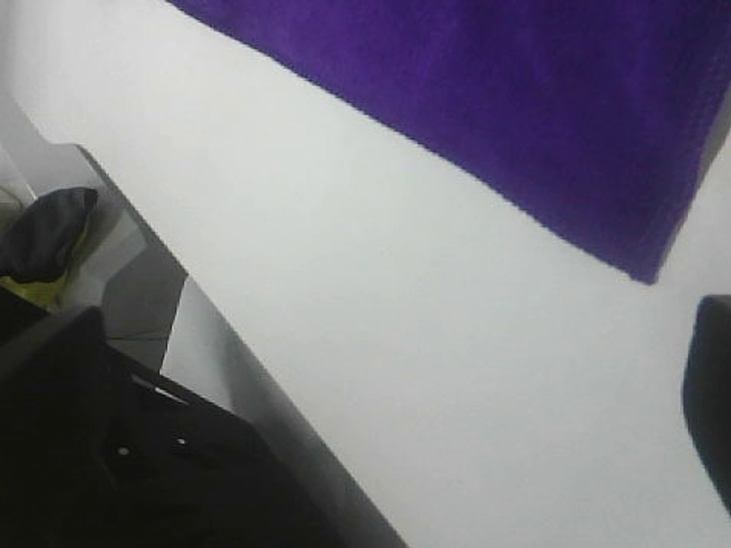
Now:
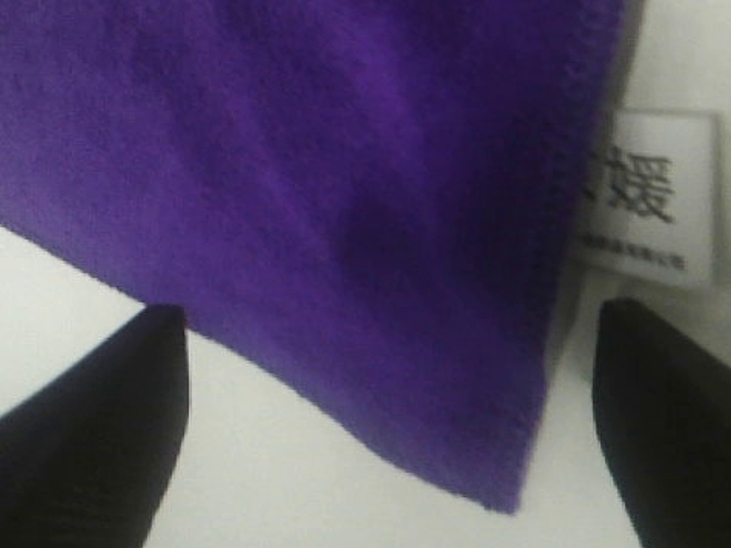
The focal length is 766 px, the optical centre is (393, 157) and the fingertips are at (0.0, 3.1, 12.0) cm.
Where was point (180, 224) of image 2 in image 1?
[445, 71]
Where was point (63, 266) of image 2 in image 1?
[343, 106]
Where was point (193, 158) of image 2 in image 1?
[469, 21]
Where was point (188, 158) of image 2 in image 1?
[465, 21]
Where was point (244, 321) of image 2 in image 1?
[476, 142]
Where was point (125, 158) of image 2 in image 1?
[417, 23]
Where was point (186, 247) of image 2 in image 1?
[446, 89]
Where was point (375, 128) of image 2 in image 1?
out of view
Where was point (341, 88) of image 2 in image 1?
out of view
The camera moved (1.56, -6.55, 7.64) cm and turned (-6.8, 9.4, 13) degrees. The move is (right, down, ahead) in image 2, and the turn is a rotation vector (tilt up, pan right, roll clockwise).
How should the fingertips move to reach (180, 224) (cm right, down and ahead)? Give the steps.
In image 1: (445, 71)
Lens distortion: small
Without the rotation = (445, 71) rotated by (6.8, -9.4, -13) degrees = (288, -18)
Disparity in y = -18 − 224 = -242 px
Pixels from centre = -18 − 157 = -175 px
Depth = (focal length × move down − pixels from centre × move ahead) ÷ disparity = (766 × (-6.55) − (-175) × 7.64) ÷ (-242) = (-5017.3 − (-1337)) ÷ (-242) = -3680.3 ÷ (-242) = 15.2 cm
Right of the camera = (x − centre x) × depth ÷ focal length = (180 − 393) × 15.2 ÷ 766 = -4.2 cm
Down from the camera = (y − centre y) × depth ÷ focal length = (224 − 157) × 15.2 ÷ 766 = 1.3 cm
Offset = (right, down, depth) − fingertips = (-4.2, 1.3, 15.2) − (0.0, 3.1, 12.0) = (-4.2, -1.8, 3.2) cm
Between the fingers? no
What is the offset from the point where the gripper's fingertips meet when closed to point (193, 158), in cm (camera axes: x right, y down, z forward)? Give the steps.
In image 1: (469, 21)
Lens distortion: small
Without the rotation = (469, 21) rotated by (6.8, -9.4, -13) degrees = (300, -75)
Disparity in y = -75 − 158 = -233 px
Pixels from centre = -75 − 157 = -232 px
Depth = (focal length × move down − pixels from centre × move ahead) ÷ disparity = (766 × (-6.55) − (-232) × 7.64) ÷ (-233) = (-5017.3 − (-1772.48)) ÷ (-233) = -3244.82 ÷ (-233) = 13.9 cm
Right of the camera = (x − centre x) × depth ÷ focal length = (193 − 393) × 13.9 ÷ 766 = -3.6 cm
Down from the camera = (y − centre y) × depth ÷ focal length = (158 − 157) × 13.9 ÷ 766 = 0.0 cm
Offset = (right, down, depth) − fingertips = (-3.6, 0.0, 13.9) − (0.0, 3.1, 12.0) = (-3.6, -3.1, 1.9) cm
Between the fingers? no
